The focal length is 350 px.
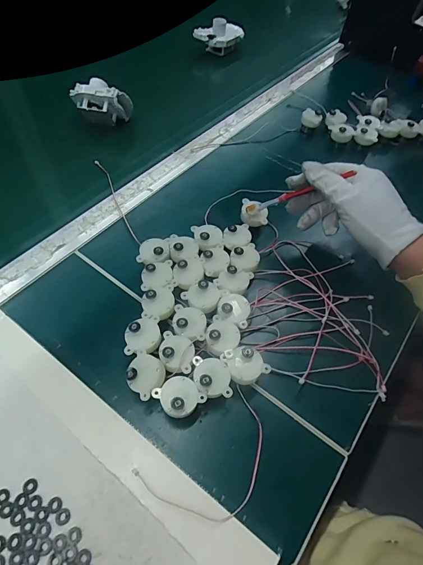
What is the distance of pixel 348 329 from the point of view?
0.353 metres

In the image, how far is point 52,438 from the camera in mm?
290

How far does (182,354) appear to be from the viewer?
310 millimetres

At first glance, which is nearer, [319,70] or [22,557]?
[22,557]

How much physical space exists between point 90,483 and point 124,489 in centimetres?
2.8

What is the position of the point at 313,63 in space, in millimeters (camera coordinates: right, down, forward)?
(202, -434, 688)

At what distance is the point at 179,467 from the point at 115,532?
62mm

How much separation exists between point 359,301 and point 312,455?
17.1 centimetres

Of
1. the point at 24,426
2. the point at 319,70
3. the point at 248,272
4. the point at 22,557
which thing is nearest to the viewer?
the point at 22,557

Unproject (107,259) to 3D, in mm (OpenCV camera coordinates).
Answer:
(-120, -27, 400)

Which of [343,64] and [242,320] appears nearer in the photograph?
[242,320]

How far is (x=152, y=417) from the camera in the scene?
1.004 feet

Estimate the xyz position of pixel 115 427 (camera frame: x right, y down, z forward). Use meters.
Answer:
(-0.082, 0.125, 0.299)

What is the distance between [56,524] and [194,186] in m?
0.394

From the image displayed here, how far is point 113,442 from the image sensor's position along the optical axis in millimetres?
292

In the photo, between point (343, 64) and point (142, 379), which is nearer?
point (142, 379)

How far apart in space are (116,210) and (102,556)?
0.351 m

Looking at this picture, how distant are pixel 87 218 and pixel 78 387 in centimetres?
21.6

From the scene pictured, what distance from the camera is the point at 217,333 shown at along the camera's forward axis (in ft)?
1.042

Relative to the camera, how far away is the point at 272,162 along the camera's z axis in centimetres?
51.5

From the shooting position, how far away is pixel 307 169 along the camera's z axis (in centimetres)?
34.9

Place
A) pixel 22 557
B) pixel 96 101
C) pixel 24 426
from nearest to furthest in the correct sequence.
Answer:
pixel 22 557 < pixel 24 426 < pixel 96 101

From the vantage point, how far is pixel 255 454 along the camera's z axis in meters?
0.289
